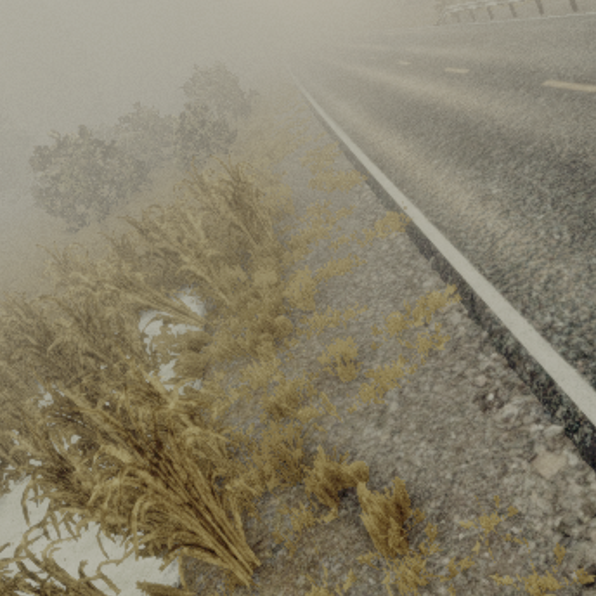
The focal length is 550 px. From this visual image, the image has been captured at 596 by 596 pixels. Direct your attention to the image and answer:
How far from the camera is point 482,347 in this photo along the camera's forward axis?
16.9 ft

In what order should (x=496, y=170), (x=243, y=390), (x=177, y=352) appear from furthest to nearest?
(x=177, y=352) → (x=496, y=170) → (x=243, y=390)

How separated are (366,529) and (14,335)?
7852 millimetres

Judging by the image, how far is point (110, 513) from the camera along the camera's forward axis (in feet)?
17.3

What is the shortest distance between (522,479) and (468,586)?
0.78m

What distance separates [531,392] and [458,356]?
93 centimetres

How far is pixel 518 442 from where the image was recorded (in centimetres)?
420

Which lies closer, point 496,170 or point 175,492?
point 175,492

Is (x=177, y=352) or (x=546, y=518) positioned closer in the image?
(x=546, y=518)

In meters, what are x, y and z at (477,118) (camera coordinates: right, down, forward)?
(3.43, -3.42, 9.90)

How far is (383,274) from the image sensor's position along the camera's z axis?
734 centimetres

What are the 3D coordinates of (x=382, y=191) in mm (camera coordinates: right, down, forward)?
(1520, -1931, 9623)

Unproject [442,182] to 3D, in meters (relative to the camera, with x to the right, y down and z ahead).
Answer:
(2.28, -1.82, 8.35)

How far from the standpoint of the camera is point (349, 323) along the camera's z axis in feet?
22.3

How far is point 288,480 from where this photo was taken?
502cm

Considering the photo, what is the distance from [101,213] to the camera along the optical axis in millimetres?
22126

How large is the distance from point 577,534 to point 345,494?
178 cm

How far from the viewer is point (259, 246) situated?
976 centimetres

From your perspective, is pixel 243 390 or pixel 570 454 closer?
pixel 570 454

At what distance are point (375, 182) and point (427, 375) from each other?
566 centimetres

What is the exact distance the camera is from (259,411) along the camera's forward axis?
628 cm

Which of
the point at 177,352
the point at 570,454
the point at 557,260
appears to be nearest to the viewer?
the point at 570,454

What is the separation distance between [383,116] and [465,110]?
11.4ft
